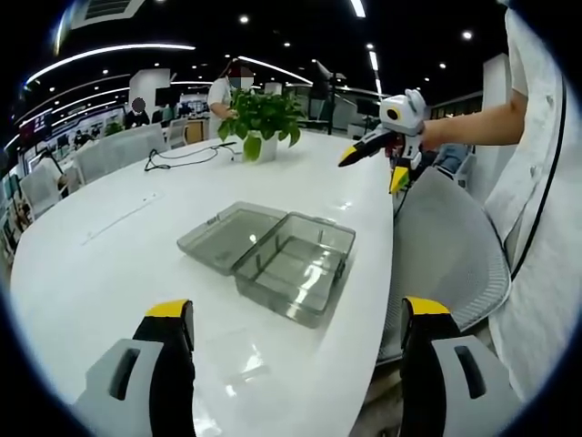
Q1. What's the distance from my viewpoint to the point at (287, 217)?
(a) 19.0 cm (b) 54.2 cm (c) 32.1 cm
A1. (c) 32.1 cm

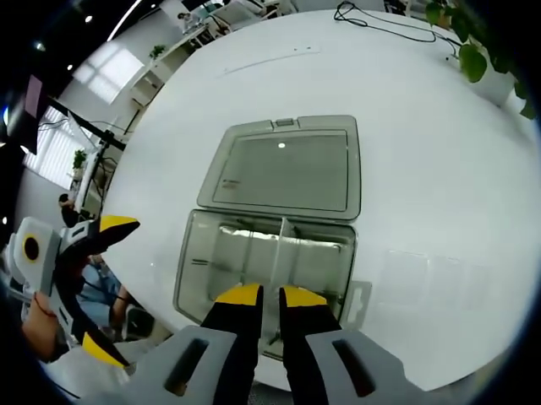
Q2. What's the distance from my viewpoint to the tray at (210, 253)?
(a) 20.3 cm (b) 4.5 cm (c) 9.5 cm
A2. (a) 20.3 cm

